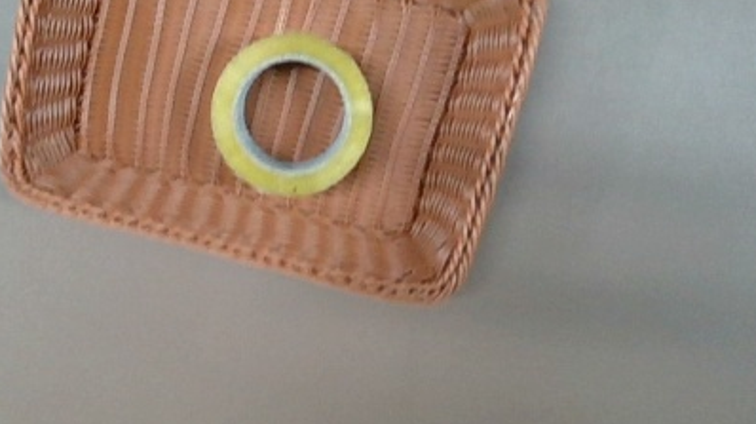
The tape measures 11 cm across.
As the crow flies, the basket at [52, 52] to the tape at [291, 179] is 20 cm.
